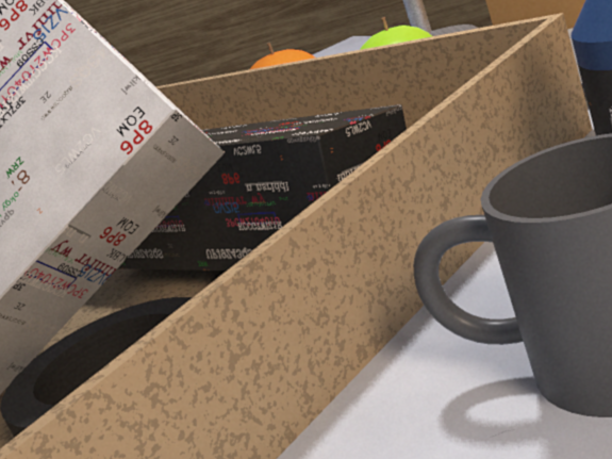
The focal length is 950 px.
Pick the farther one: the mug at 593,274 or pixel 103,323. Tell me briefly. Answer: Pixel 103,323, it's more distant.
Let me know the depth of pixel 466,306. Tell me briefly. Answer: It's 43.6 cm away.
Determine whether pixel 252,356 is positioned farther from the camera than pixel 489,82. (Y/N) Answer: N
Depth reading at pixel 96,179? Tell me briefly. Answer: Pixel 96,179 sits about 43.2 cm away.
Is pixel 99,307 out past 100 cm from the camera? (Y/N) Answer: N
